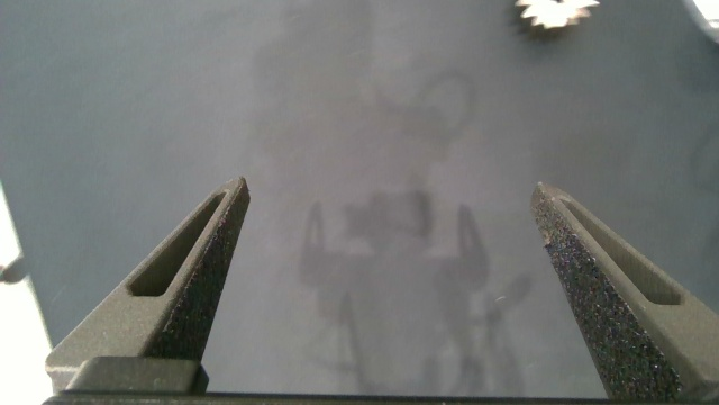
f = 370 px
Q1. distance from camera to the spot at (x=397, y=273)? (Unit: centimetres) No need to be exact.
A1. 26cm.

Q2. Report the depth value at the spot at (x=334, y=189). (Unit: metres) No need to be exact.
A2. Estimated at 0.26m.

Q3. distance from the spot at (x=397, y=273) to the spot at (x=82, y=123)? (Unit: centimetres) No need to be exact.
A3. It comes to 26cm.

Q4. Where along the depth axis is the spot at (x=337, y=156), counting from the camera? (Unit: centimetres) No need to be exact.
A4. About 26cm from the camera.

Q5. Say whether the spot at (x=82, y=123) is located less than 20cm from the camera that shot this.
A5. No.

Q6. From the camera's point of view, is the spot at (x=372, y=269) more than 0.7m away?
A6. No.

